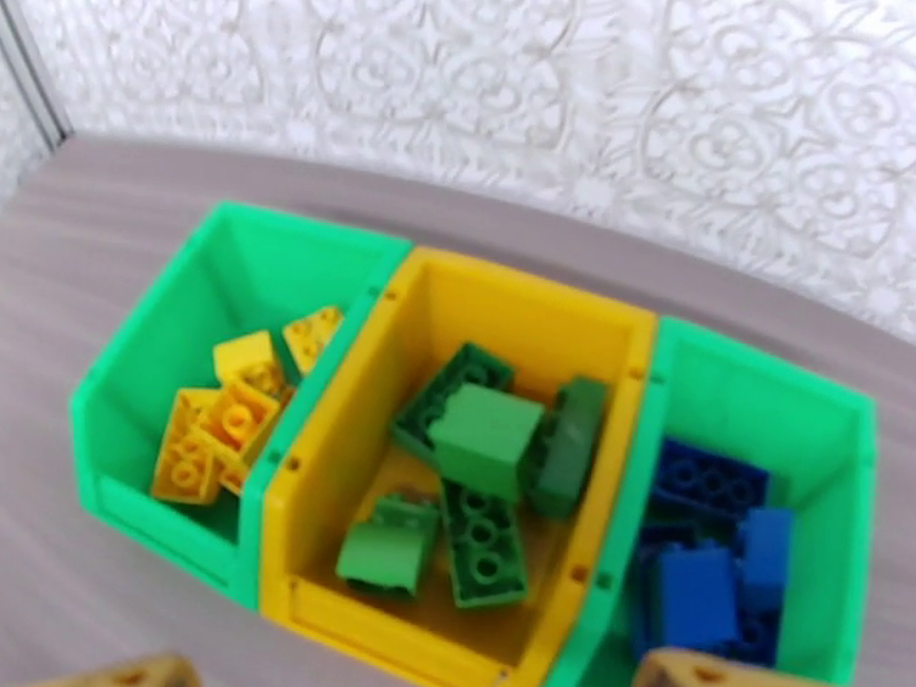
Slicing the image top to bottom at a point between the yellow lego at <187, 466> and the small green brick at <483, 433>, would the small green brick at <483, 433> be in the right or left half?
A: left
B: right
B
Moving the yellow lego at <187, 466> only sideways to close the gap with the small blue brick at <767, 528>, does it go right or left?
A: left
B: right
B
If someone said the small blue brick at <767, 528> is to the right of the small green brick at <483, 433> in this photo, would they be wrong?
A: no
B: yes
A
